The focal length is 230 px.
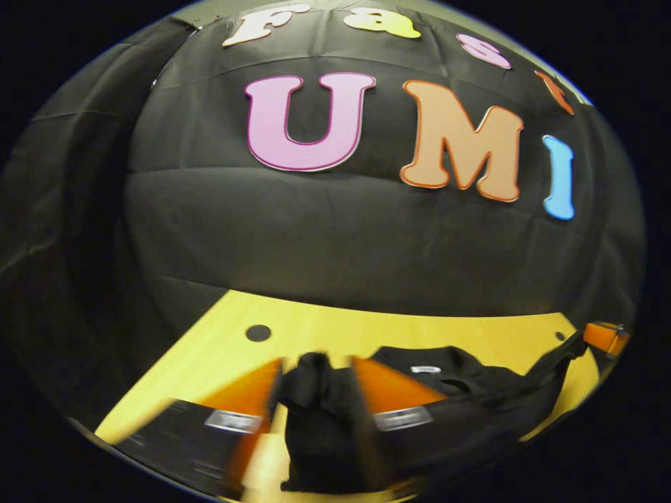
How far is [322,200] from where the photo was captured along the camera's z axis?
1.437ft

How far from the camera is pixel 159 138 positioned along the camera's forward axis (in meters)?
0.383

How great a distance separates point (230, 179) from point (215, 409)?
1.586 ft

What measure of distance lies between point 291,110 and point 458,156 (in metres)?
0.379

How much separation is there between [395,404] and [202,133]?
620 millimetres

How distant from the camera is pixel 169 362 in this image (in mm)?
235

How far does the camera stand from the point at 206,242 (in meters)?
0.463

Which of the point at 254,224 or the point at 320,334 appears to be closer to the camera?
the point at 320,334

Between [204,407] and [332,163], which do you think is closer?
[204,407]

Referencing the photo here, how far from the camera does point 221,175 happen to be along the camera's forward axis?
1.386 feet

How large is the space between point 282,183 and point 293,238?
135mm

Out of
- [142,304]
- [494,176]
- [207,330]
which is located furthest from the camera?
[142,304]

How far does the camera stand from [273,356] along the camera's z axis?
0.312 metres

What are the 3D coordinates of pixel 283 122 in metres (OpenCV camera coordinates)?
(-0.104, -0.315, 0.391)

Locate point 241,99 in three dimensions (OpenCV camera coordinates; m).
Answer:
(-0.211, -0.416, 0.374)

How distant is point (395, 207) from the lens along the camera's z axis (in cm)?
43.7

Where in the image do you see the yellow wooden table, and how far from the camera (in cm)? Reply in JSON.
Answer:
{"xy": [314, 328], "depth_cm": 40.3}

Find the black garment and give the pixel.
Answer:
[461,377]

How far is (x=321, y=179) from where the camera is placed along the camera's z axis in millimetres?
425
